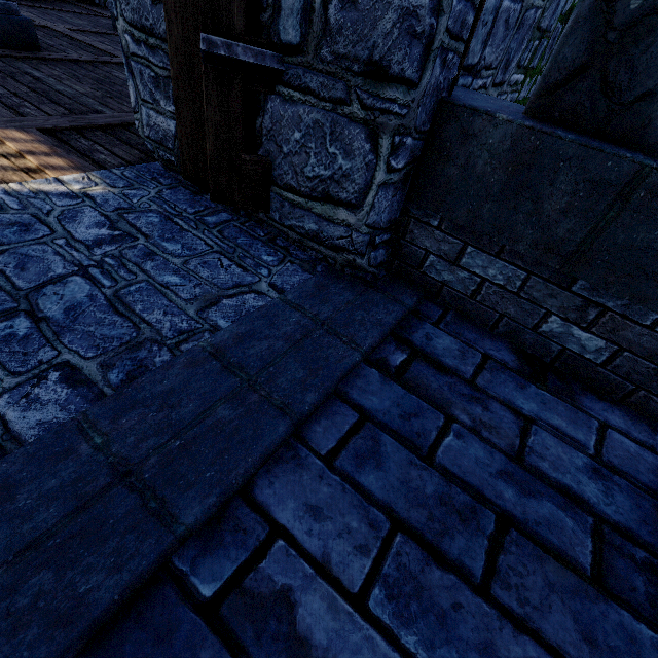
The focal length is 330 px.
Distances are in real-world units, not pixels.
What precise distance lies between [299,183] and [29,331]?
1.55 m

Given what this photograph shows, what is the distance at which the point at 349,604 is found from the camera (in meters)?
0.98

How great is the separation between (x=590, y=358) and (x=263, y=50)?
240cm

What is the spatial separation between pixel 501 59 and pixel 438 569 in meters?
3.52

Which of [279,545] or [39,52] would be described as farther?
[39,52]

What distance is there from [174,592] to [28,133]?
378 cm

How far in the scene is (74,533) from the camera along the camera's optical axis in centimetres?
94

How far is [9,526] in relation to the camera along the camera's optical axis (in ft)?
3.03

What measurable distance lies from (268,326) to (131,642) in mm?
1190

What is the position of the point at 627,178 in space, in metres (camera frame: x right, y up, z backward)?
(1.27, 0.64, -1.40)

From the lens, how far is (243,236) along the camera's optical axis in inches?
89.5

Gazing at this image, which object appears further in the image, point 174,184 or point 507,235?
point 174,184

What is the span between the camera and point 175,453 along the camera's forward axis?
3.77ft

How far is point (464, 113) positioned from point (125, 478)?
2116 mm

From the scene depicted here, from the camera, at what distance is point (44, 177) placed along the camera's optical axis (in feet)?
7.97

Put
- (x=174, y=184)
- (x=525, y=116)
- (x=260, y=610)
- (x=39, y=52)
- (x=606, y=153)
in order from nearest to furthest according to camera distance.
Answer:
1. (x=260, y=610)
2. (x=606, y=153)
3. (x=525, y=116)
4. (x=174, y=184)
5. (x=39, y=52)

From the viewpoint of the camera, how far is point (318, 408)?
1.44 m

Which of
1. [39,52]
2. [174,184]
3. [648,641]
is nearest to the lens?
[648,641]

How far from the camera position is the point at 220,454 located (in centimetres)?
118

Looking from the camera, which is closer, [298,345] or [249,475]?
[249,475]

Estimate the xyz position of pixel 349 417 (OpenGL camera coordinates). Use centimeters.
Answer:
(9, -39, -144)

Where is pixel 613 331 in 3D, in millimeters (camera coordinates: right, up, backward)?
(1467, -13, -1698)

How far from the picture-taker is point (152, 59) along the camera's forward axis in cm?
226
